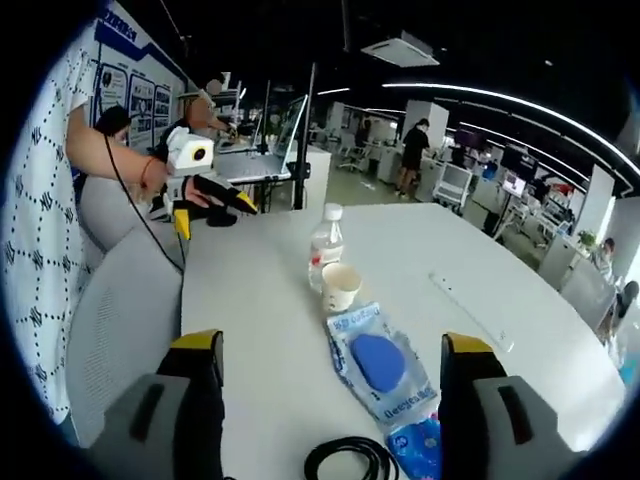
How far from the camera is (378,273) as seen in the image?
0.503m

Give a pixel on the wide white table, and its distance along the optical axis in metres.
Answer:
[269,330], 0.330 metres

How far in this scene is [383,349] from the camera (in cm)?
31.0

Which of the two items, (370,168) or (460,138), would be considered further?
(370,168)

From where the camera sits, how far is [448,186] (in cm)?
259.6

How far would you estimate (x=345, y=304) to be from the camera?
0.352 m

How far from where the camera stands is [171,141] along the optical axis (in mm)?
238

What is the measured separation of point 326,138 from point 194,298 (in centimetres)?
562.0

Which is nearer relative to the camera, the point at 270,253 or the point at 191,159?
the point at 191,159

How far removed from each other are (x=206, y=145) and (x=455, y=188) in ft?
10.124

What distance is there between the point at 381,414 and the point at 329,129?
19.633ft

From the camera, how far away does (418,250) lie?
24.45 inches

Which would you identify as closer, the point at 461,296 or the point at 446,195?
the point at 461,296

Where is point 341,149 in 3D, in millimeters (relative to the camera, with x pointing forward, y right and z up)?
(4865, 285, 2317)

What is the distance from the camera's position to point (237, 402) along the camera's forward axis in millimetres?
210

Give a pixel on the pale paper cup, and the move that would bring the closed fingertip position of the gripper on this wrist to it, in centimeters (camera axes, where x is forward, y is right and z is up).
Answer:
[340, 287], offset (20.4, 0.5, -1.5)

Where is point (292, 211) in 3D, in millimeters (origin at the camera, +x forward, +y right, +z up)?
(733, -132, 112)

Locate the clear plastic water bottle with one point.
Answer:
(324, 246)

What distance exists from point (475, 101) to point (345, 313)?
5.961 metres

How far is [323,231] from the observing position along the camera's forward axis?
0.363 meters
